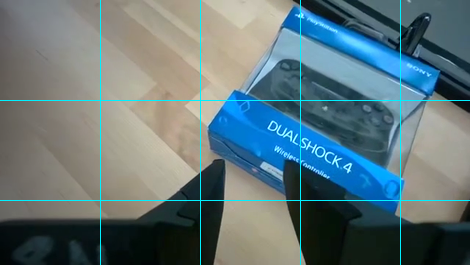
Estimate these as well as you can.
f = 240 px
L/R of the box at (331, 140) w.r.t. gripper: right
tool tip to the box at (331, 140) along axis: 117mm
